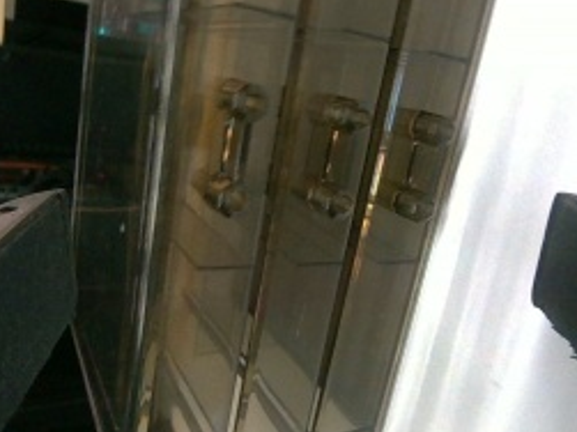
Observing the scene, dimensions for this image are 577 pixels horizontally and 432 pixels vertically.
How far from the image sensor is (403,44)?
0.151 meters

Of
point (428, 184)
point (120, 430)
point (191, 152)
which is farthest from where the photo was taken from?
point (428, 184)

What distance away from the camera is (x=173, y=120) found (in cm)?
12.4

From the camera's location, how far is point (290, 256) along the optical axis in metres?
0.156

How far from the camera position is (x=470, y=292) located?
17.4 cm

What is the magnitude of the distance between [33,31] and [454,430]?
1.554 m

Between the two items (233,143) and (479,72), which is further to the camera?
(479,72)

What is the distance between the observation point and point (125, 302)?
14.5 centimetres

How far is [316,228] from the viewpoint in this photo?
0.158m

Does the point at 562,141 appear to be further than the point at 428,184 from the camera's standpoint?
No

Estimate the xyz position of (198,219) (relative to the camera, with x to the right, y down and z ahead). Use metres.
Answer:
(-0.025, 0.001, 0.137)

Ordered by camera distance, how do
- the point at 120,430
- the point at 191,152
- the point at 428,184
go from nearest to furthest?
the point at 191,152
the point at 120,430
the point at 428,184

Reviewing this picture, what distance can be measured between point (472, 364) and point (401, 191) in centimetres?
6.3

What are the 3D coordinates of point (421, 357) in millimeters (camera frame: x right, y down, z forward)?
(49, 53, 192)

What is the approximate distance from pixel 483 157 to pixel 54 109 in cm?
160.9

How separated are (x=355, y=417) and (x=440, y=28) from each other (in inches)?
5.71

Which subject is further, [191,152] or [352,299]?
[352,299]

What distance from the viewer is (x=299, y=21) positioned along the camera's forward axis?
5.20 inches

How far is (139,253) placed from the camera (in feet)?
0.439

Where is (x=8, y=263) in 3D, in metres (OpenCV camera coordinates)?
(-0.041, 0.007, 0.071)

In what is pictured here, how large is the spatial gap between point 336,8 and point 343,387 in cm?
13.3

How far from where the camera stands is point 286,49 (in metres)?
0.133

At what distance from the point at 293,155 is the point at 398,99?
4.0 cm
